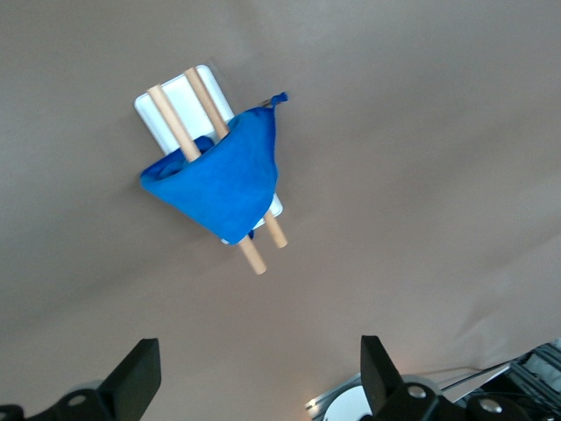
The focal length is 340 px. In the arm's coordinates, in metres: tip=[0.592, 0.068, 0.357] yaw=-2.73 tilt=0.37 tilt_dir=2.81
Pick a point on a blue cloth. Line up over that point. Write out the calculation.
Blue cloth: pixel (224, 189)
Where the gripper would land: (215, 208)
Gap right in the image ≈ 0.011 m
Gap up in the image ≈ 0.021 m
Image right, in the arm's axes = (cos(yaw), sin(yaw)) = (cos(-2.73), sin(-2.73)) = (-0.916, -0.400)
Image up, in the arm's axes = (-sin(yaw), cos(yaw)) = (0.400, -0.916)
Move = gap right × image right + gap up × image up = 0.011 × (-0.916, -0.400) + 0.021 × (0.400, -0.916) = (-0.002, -0.024) m
Target = tip + move = (0.592, 0.068) + (-0.002, -0.024) = (0.590, 0.044) m
Length of the move = √((-0.002)² + (-0.024)²) = 0.024 m
Lined up before the move (within 0.02 m)? 0.024 ≥ 0.02, so no
